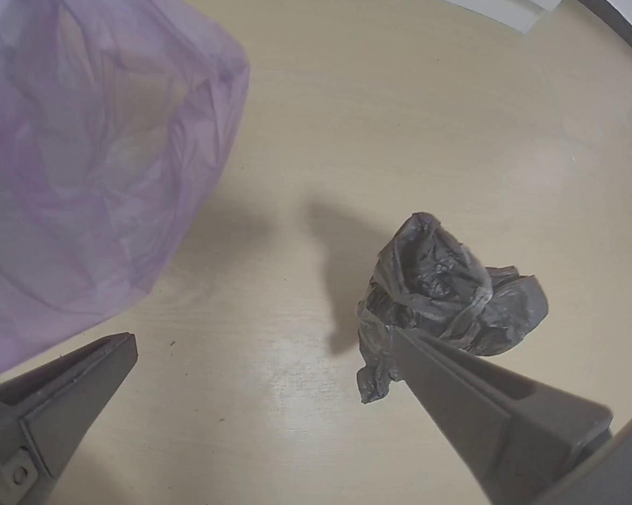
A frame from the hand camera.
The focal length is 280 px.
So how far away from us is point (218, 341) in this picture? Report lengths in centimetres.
24.8
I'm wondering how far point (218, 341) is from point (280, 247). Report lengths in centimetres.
10.6
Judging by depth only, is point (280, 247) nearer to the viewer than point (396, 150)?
Yes.
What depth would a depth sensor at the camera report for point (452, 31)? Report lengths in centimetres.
37.5
